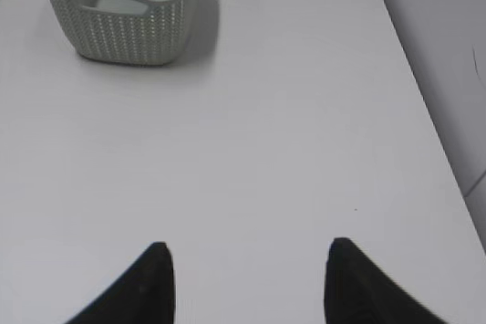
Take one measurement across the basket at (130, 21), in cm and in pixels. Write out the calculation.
Real span ≈ 13.4 cm
Edges: (59, 21), (191, 21)
Apparent span = 191 − 59 = 132 px
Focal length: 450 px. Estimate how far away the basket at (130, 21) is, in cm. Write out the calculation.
Distance = focal length × real span / apparent span = 450 × 13.4 / 132 = 45.7 cm
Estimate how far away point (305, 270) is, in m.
0.372
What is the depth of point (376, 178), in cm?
44.3
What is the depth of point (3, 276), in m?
0.342
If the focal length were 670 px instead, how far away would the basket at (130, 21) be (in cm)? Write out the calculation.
Distance = focal length × real span / apparent span = 670 × 13.4 / 132 = 68.0 cm
